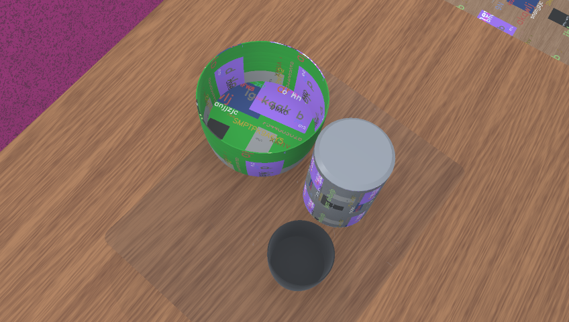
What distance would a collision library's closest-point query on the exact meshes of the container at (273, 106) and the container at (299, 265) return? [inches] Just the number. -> 2.5
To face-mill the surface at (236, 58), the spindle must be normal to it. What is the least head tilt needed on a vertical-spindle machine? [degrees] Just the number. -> 87
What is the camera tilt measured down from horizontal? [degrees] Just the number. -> 64
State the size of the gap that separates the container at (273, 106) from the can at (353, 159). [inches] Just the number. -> 0.5
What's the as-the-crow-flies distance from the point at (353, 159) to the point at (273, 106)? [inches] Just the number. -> 6.8
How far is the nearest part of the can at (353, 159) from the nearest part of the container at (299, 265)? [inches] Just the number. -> 0.7
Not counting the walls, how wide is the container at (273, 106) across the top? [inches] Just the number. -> 5.3
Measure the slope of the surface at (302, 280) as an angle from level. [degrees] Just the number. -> 0
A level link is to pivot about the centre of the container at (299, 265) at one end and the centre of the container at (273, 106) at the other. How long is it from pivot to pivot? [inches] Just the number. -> 6.4
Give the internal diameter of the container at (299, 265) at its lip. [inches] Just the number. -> 2.4
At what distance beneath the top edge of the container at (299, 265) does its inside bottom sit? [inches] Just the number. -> 1.5
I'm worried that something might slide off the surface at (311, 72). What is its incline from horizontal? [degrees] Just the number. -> 88
